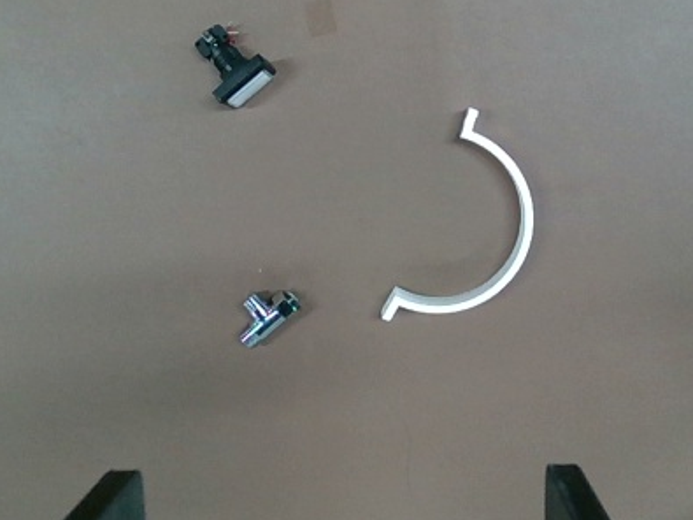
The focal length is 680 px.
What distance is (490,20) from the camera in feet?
1.802

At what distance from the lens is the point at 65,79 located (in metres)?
0.588

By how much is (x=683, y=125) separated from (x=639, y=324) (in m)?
0.176

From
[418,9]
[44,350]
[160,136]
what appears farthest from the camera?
[44,350]

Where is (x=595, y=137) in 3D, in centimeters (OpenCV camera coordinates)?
(21.2, -10.4, 56.0)

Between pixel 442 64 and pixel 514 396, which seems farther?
pixel 514 396

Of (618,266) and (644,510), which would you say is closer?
(618,266)

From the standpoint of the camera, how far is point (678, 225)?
56.8cm

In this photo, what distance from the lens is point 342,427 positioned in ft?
2.057

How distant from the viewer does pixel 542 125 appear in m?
0.562

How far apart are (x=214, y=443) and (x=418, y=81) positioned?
0.372m

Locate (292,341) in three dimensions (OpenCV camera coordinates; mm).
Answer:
(-47, 72, 615)

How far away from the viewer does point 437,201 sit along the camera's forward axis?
581 mm

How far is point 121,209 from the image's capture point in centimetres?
60.5

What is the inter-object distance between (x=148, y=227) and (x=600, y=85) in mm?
408

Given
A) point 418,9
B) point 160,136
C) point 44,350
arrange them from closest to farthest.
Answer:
1. point 418,9
2. point 160,136
3. point 44,350

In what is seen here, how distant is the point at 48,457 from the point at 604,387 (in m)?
0.514

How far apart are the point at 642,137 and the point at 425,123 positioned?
18.5cm

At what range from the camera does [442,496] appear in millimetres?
632

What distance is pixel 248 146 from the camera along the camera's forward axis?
23.06 inches

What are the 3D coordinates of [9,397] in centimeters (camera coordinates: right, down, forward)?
(-30.7, 12.5, 64.7)

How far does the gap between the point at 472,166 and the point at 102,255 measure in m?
0.334
